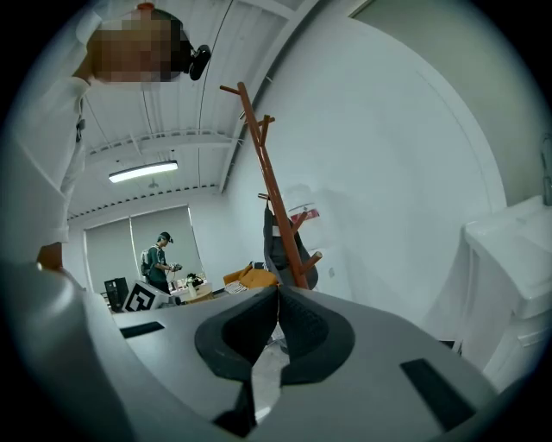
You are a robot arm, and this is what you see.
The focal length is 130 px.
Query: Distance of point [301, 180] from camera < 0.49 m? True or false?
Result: false
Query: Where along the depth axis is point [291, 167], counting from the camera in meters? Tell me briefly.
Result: The camera is 1.18 m from point [291, 167].
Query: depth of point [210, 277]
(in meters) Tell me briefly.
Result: I'd estimate 3.00 m.
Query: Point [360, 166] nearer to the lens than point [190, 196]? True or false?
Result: true
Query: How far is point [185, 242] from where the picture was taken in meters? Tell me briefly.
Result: Around 3.00 m.
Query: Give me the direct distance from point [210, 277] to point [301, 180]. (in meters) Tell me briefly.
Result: About 3.26 m.
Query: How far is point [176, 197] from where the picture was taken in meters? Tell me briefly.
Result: 3.00 m or so.
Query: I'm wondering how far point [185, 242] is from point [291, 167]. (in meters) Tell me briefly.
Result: approx 3.31 m
